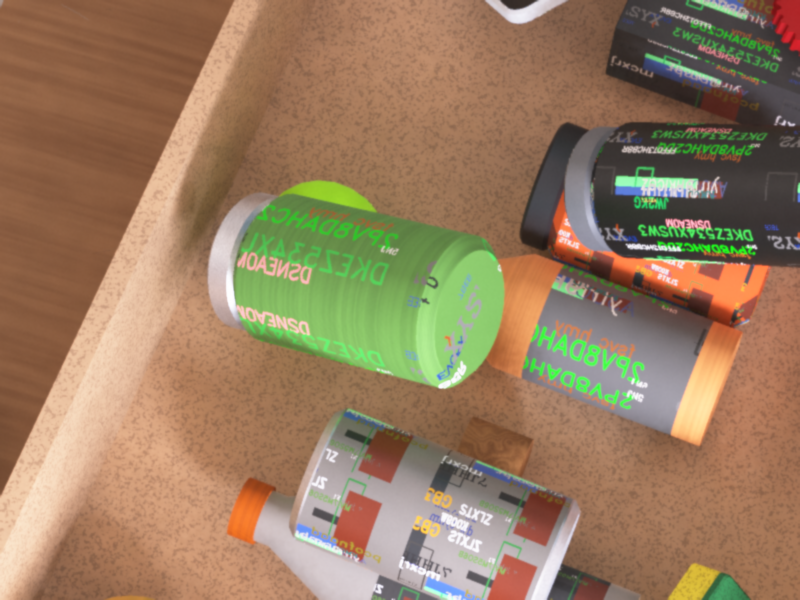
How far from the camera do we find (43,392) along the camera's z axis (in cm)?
152.6

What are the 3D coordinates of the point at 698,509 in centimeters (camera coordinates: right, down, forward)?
(14.8, 10.4, 150.0)

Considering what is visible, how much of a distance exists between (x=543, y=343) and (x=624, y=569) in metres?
0.120

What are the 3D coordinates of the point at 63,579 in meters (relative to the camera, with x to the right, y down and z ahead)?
(-0.166, 0.138, 1.490)

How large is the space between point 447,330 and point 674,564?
200 mm

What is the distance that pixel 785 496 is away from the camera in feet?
4.927

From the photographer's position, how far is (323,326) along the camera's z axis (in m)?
1.392

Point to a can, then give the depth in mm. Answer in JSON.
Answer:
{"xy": [429, 514], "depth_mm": 1367}

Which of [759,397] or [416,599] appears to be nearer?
[416,599]

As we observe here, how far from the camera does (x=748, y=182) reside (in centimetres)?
137.0

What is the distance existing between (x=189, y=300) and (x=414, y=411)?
129 millimetres

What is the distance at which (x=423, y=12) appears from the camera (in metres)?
1.595

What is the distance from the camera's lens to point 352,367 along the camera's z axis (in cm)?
152.7

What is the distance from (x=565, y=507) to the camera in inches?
54.25

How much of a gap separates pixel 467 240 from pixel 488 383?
0.159 m

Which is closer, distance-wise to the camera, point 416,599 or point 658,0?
point 416,599

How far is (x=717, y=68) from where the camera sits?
59.96 inches
